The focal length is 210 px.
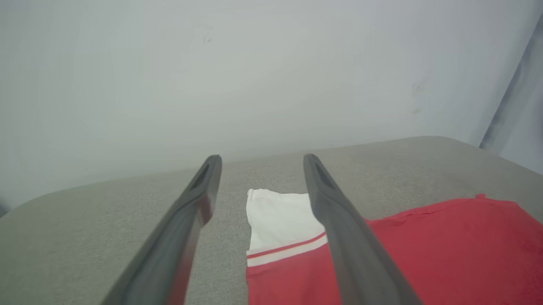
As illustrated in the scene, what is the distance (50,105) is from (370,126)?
947mm

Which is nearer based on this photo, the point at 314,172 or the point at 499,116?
the point at 314,172

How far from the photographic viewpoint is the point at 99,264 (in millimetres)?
240

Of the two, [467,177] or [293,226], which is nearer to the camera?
[293,226]

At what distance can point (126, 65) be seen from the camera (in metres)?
0.49

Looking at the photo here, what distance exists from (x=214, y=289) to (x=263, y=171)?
0.24 m

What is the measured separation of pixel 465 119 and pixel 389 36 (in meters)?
0.58

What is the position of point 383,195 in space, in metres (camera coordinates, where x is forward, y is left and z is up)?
(0.349, -0.190, -0.086)

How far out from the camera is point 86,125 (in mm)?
522

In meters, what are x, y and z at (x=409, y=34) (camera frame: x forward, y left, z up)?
(0.640, -0.437, 0.351)

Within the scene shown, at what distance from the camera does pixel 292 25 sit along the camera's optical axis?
1.789 feet

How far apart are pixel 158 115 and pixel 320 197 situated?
1.921 feet

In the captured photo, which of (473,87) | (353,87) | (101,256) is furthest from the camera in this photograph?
(473,87)

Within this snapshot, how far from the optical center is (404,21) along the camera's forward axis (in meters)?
0.62

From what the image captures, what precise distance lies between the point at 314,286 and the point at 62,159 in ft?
2.32

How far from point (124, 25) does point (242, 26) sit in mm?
271

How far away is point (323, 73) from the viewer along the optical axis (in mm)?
621

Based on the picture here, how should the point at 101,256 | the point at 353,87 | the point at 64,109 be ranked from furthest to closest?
the point at 353,87
the point at 64,109
the point at 101,256

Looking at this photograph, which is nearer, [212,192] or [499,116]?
[212,192]

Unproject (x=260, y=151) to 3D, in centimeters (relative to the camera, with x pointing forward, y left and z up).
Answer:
(67.7, 3.6, -2.0)

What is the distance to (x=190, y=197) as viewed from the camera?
0.08 metres

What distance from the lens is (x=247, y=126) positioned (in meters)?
0.63

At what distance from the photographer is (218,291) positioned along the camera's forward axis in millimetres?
216
